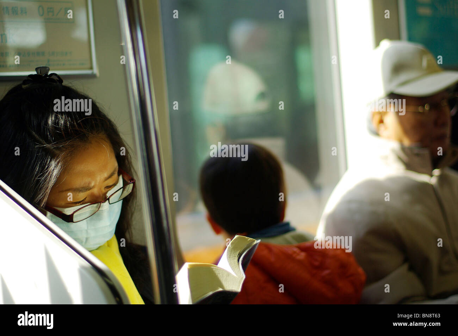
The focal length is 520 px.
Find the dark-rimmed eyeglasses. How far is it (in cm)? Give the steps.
Location: (96, 205)
Opposite edges: (60, 218), (134, 182)
Size in pixels = √((134 - 60)² + (218 - 182)²) = 82 px
Physical size ≈ 14.0 cm
Depth = focal length × physical size / size in pixels = 520 × 14.0 / 82 = 88.8 cm
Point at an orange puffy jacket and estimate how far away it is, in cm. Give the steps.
Location: (301, 276)
Opposite edges: (246, 277), (365, 275)
Size in pixels = √((365 - 246)² + (277 - 275)²) = 119 px
Physical size ≈ 23.7 cm
Depth = focal length × physical size / size in pixels = 520 × 23.7 / 119 = 103.6 cm
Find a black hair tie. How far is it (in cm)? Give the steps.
Location: (42, 77)
Opposite edges: (22, 81), (59, 76)
Size in pixels = √((59 - 22)² + (81 - 76)²) = 37 px
Physical size ≈ 6.6 cm
Depth = focal length × physical size / size in pixels = 520 × 6.6 / 37 = 92.8 cm
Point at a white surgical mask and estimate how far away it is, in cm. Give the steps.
Location: (93, 223)
Opposite edges: (67, 233), (120, 210)
Size in pixels = √((120 - 67)² + (233 - 210)²) = 58 px
Physical size ≈ 10.1 cm
Depth = focal length × physical size / size in pixels = 520 × 10.1 / 58 = 90.6 cm
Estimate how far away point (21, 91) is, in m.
0.903
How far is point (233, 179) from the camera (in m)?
1.186
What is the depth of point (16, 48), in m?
1.089
